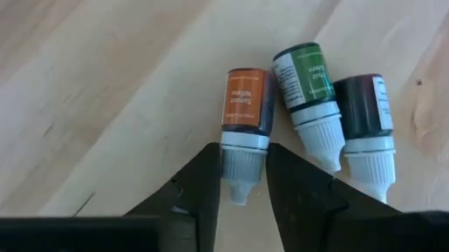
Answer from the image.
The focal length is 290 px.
how wide the orange label at (245, 81) is (mm)? Just the number.
13
what length is the orange label at (245, 81)
In mm, please. Just the number.
19
Q: distance between the orange label at (245, 81) and the white cap at (321, 132) (mm)? Just the number.
33
